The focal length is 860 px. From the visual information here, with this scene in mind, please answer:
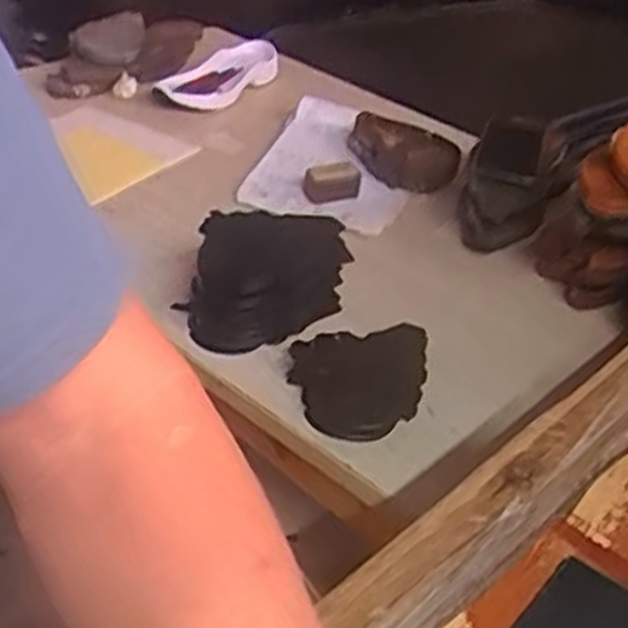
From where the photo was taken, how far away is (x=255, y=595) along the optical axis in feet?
0.951

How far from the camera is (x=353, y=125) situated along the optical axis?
1.229 m

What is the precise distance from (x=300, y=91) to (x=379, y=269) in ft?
1.771

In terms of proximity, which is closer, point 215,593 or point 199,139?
point 215,593

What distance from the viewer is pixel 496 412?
81.1 cm

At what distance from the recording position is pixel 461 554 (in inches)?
16.22

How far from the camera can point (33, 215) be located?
11.15 inches

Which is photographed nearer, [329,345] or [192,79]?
[329,345]

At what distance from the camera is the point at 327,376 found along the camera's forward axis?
0.790 meters

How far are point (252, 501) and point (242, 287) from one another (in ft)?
1.665

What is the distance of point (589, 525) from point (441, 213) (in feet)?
2.174

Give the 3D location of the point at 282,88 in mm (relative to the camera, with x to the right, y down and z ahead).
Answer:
(-51, -365, 1396)

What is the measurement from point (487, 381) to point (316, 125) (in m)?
0.578

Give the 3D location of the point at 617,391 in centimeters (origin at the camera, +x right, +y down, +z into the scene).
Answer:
(18.1, 4.6, 51.6)

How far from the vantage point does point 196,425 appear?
324 mm

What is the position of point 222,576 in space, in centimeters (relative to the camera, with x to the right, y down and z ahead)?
(-3.1, 8.8, 29.1)

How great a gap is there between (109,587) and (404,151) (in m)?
0.949

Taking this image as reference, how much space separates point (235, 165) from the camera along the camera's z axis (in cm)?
116.2

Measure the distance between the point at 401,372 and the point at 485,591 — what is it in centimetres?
38.5

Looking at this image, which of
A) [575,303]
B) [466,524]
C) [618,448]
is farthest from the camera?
[575,303]

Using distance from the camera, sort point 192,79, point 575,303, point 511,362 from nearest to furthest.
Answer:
1. point 511,362
2. point 575,303
3. point 192,79

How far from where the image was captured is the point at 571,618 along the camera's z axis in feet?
1.327

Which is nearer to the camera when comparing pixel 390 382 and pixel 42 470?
pixel 42 470
